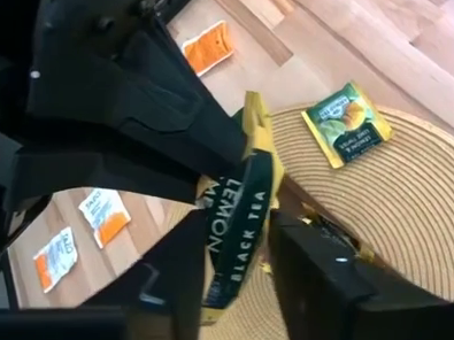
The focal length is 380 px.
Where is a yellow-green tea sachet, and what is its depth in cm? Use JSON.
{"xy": [349, 128], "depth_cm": 38.1}
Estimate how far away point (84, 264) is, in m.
0.522
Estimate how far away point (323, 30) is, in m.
0.434
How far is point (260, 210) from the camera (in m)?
0.097
